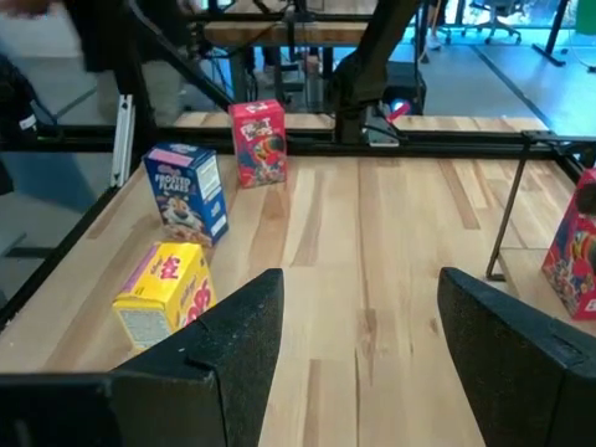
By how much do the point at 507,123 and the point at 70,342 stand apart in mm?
837

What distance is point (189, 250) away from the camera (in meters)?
0.338

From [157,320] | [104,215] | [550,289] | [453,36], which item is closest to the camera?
[157,320]

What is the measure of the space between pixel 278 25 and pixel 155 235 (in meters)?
1.361

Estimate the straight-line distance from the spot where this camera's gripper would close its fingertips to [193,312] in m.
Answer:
0.261

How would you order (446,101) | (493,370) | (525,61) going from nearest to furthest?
(493,370) → (446,101) → (525,61)

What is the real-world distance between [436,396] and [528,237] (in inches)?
11.05

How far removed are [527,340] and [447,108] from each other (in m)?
3.173

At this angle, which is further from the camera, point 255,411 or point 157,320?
point 157,320

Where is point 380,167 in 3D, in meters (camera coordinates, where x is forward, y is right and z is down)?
(0.680, 0.142, -0.097)

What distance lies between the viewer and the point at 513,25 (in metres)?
4.103

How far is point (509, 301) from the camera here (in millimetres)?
80

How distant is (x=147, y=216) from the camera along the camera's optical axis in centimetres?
59.2

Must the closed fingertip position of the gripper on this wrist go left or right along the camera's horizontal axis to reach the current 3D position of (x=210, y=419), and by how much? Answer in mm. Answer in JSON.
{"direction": "left", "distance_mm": 33}

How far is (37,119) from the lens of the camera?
81.1 centimetres

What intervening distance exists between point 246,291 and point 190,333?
0.021 meters

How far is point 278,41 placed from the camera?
1.660 meters

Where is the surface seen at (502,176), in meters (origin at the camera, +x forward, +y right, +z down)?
(0.635, 0.337, -0.077)

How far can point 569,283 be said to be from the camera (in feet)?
1.163

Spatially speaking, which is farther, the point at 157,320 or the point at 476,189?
the point at 476,189

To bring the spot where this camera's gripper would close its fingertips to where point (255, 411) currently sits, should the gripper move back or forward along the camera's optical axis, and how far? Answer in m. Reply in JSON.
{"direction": "back", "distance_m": 0.027}

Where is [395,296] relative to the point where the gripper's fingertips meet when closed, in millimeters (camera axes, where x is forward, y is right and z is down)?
(338, 89, 64)

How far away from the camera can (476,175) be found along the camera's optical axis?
2.108 ft

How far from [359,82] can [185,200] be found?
0.317 metres

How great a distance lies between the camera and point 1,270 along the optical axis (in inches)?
20.18

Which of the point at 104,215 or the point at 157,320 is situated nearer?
the point at 157,320

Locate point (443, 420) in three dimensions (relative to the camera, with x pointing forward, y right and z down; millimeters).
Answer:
(332, 124, 167)
